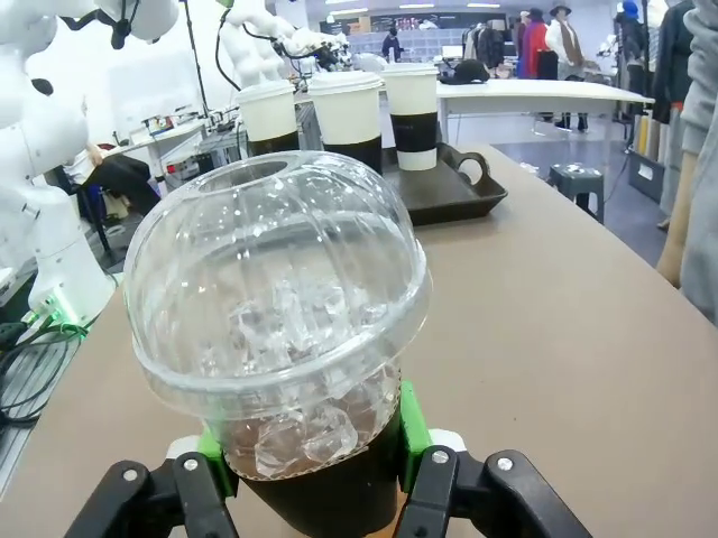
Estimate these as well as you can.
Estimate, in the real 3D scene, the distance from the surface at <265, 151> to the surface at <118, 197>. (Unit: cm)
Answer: Approx. 343.7 centimeters.
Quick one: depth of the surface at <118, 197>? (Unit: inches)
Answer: Approx. 127.3 inches.
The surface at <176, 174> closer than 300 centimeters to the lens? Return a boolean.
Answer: True
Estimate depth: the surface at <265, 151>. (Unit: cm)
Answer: Approx. 55.9 centimeters.
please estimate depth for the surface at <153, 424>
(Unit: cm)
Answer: Approx. 25.7 centimeters.
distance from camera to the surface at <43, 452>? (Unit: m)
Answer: Approx. 0.230 meters.
